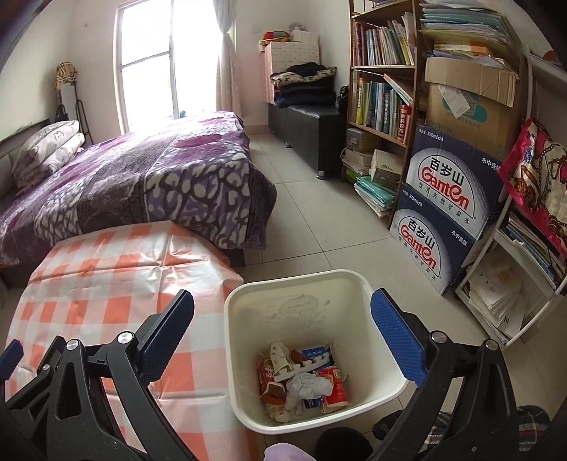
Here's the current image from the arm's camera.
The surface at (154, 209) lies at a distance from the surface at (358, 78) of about 104.6 centimetres.
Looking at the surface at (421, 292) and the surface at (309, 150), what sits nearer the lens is the surface at (421, 292).
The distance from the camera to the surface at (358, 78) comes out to 83.8 centimetres.
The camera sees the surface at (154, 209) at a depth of 48.3 centimetres.
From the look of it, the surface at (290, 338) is 43.6 centimetres from the camera.
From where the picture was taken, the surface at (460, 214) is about 49.0 centimetres away.
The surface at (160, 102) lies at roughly 192.4 centimetres from the camera.
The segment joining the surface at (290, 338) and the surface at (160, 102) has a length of 270.6 centimetres.
